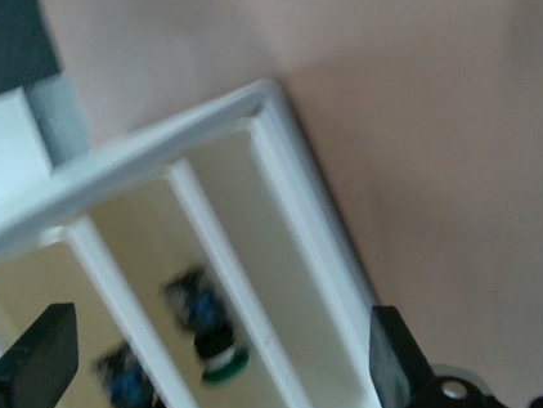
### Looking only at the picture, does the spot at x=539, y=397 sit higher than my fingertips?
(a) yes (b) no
(b) no

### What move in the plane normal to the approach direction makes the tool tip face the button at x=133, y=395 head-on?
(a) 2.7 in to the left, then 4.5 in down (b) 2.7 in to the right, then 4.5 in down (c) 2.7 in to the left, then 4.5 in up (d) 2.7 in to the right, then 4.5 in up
(a) 2.7 in to the left, then 4.5 in down

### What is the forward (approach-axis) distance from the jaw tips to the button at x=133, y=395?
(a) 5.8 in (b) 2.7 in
(a) 5.8 in

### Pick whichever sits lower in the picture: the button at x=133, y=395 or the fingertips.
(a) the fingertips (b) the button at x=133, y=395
(b) the button at x=133, y=395

